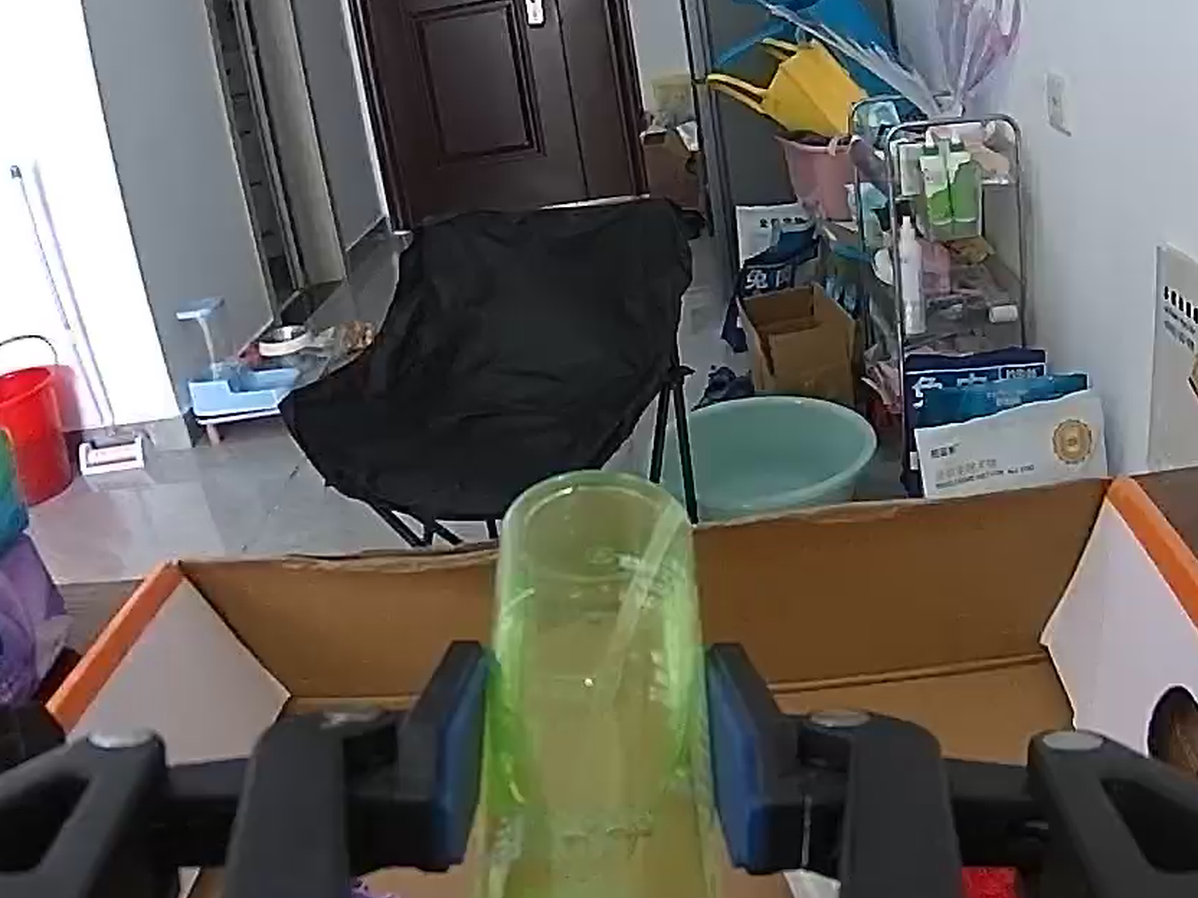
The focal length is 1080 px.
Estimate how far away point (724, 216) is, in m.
2.89
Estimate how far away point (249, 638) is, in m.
0.36
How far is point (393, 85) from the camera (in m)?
4.39
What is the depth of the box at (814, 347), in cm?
215.0
